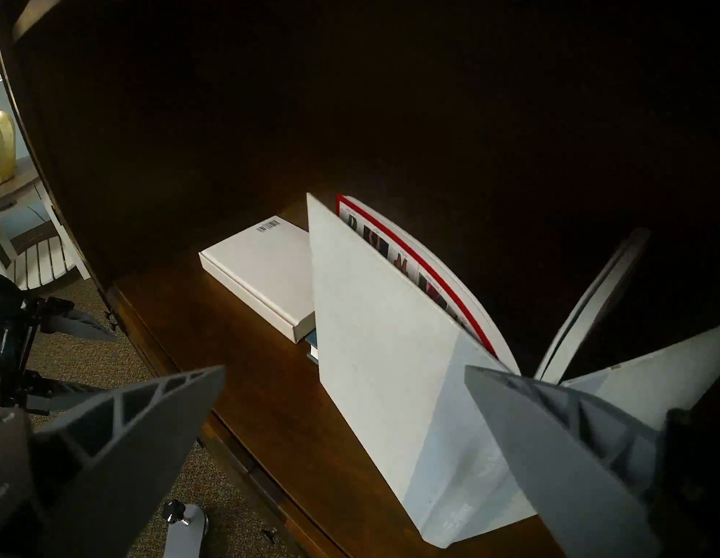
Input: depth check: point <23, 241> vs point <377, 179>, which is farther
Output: point <23, 241>
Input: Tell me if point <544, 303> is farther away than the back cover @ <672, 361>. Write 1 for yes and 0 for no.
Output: 1
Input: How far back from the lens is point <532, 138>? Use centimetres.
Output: 28.8 cm
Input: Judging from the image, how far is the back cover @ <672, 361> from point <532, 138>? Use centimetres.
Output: 20.9 cm
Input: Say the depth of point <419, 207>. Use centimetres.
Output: 41.1 cm
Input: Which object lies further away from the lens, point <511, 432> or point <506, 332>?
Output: point <506, 332>
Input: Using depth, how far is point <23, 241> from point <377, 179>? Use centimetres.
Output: 262.9 cm
